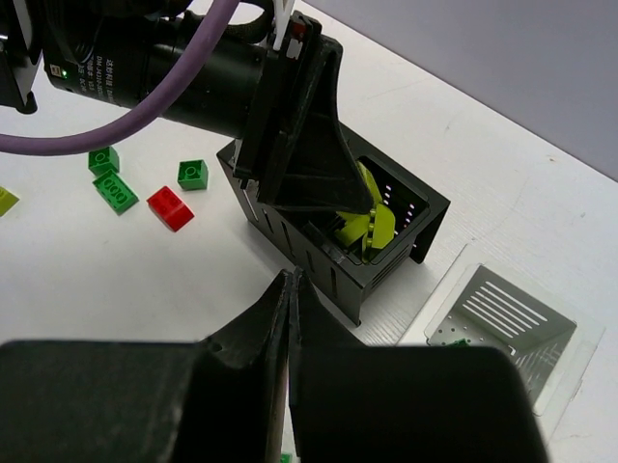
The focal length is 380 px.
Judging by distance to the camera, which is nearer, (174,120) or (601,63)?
(174,120)

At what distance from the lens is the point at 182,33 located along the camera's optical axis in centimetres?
19.3

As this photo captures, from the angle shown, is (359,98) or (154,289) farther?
(359,98)

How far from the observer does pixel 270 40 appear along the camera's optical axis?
0.190m

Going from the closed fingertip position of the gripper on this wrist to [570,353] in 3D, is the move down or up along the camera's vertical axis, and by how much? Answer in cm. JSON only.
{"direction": "down", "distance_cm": 6.2}

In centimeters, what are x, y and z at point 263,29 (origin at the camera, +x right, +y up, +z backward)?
(-2.5, 11.3, -20.3)

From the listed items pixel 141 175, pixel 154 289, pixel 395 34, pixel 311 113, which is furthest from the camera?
pixel 395 34

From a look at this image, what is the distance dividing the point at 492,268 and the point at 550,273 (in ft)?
0.587

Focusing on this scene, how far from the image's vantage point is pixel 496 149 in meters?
0.485

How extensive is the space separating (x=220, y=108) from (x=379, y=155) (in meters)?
0.171

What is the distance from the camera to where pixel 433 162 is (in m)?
0.485

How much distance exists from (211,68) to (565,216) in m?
0.427

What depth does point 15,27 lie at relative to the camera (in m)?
0.169

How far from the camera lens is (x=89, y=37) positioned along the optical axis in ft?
0.593

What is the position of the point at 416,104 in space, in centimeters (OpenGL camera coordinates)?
(15.1, 18.7, -53.0)

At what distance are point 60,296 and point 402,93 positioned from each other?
522 mm

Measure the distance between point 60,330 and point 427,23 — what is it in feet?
1.968

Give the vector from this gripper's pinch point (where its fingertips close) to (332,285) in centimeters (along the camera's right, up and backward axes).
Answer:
(2.8, -3.0, -20.9)

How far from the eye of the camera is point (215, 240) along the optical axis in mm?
462

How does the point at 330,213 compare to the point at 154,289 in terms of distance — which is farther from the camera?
the point at 154,289

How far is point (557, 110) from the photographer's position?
45.0 cm

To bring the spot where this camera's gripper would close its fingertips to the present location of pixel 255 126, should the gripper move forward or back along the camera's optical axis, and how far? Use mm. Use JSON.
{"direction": "forward", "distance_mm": 58}

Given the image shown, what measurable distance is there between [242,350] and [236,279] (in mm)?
371

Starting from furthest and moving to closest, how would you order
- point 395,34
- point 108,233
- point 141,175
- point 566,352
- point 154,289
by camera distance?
point 395,34 > point 141,175 > point 108,233 > point 154,289 > point 566,352

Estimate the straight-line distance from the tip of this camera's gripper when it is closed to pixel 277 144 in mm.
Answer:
90

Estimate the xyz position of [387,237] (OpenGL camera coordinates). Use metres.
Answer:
(0.072, -0.001, -0.347)

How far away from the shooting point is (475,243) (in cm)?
43.1
